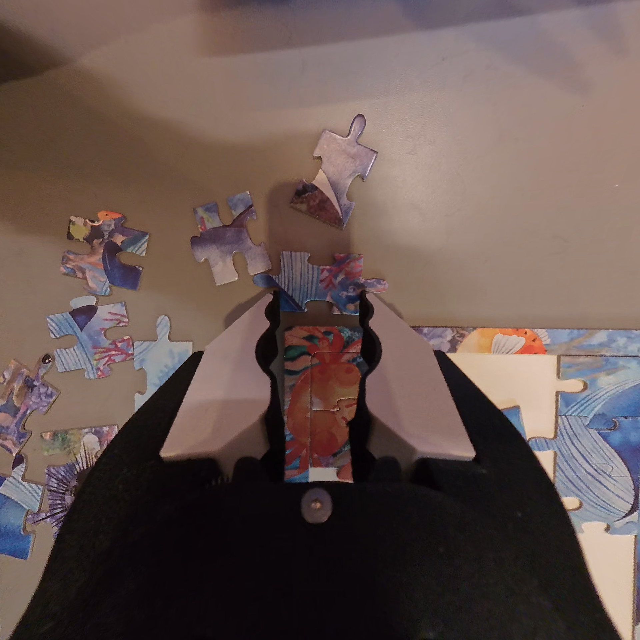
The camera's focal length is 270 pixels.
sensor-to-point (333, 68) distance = 151 millimetres
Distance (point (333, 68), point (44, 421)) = 267 millimetres
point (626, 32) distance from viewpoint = 147 millimetres
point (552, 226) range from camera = 151 millimetres
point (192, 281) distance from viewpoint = 156 millimetres
